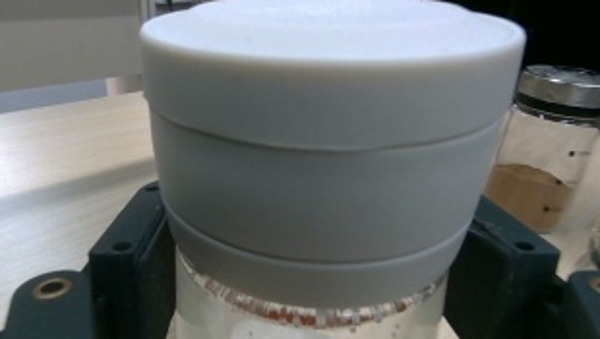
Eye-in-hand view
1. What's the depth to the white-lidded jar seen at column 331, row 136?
5.0 centimetres
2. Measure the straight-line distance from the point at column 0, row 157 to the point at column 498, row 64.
40.8 centimetres
